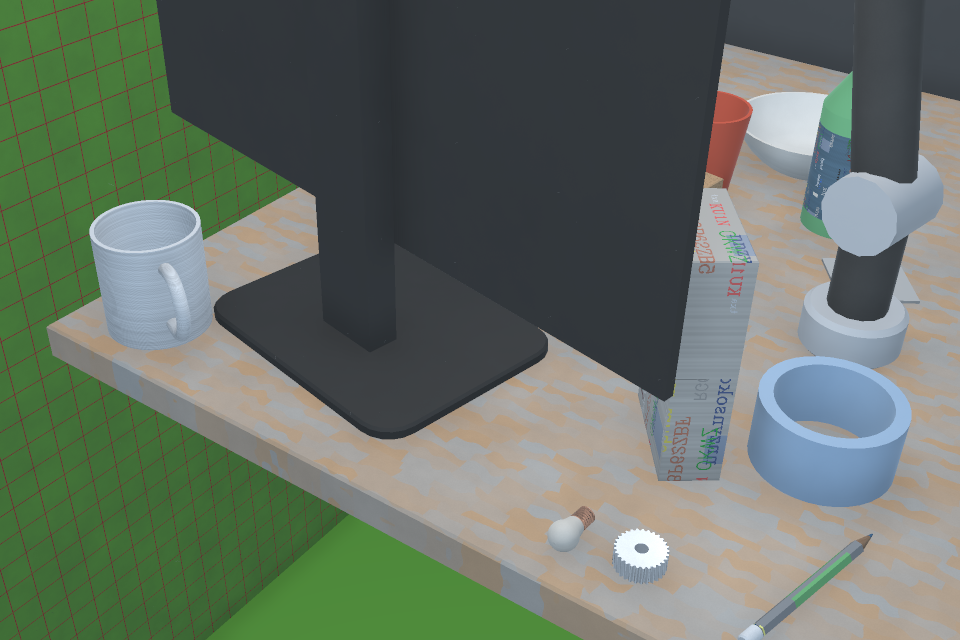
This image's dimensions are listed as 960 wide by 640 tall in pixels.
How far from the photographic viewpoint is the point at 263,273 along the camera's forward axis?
938mm

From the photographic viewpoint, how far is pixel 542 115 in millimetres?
648

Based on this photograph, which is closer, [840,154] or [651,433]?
[651,433]

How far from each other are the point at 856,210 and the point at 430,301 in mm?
318

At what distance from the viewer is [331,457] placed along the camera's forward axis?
2.472 feet

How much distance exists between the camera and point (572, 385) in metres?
0.823

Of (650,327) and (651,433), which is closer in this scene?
(650,327)

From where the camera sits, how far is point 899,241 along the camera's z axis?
803 mm

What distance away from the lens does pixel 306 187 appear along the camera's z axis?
0.863 meters

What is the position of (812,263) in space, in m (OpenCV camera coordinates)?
(0.279, -0.047, 0.970)

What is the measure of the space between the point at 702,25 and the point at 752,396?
1.132 ft

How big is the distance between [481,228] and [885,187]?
0.899 feet

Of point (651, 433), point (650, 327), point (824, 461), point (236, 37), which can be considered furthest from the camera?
point (236, 37)

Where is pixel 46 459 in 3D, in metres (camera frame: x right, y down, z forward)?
(-0.510, 0.164, 1.361)

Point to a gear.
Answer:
(640, 556)

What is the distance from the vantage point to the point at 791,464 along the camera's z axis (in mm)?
721

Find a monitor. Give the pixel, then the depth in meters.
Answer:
(465, 178), 0.720 meters

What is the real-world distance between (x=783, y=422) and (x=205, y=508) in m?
1.116

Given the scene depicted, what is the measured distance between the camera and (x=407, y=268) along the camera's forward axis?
0.930 m
